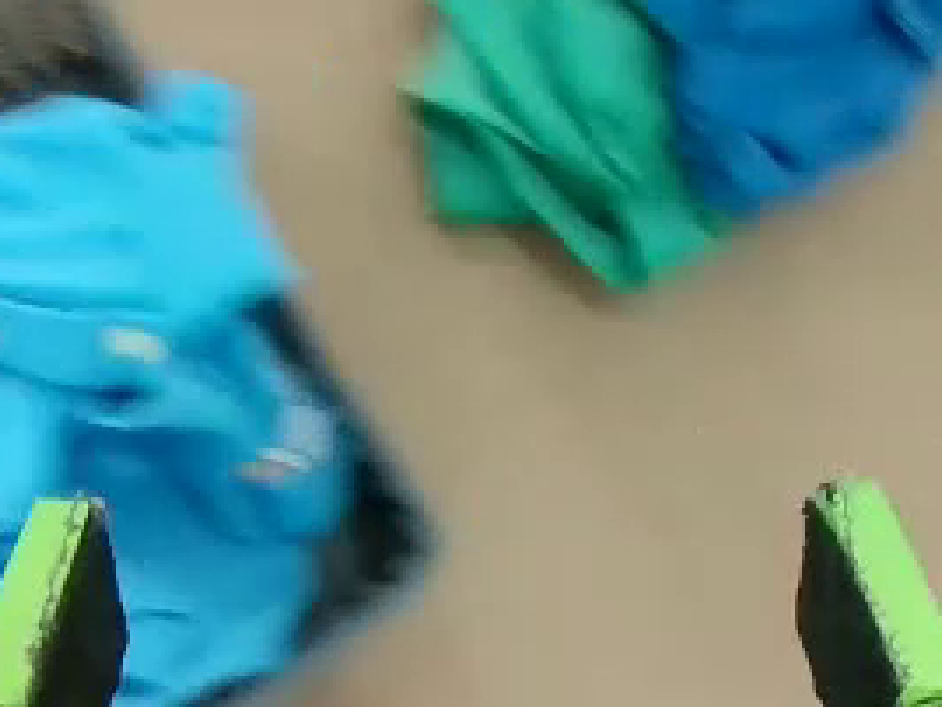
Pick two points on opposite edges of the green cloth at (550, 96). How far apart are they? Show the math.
True span ≈ 11.0 cm
Endpoints: (424, 143), (664, 54)
Span in the image = sqrt((664 - 424)^2 + (143 - 54)^2) = 256 px
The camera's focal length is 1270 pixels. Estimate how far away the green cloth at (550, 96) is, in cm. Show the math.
Distance = focal length * true span / span in the image = 1270 * 11.0 / 256 = 54.6 cm
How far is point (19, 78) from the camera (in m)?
0.549
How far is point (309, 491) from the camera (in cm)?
44.5
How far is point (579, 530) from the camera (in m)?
0.538
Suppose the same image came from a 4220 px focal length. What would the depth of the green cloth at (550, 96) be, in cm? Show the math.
Distance = focal length * true span / span in the image = 4220 * 11.0 / 256 = 181.3 cm
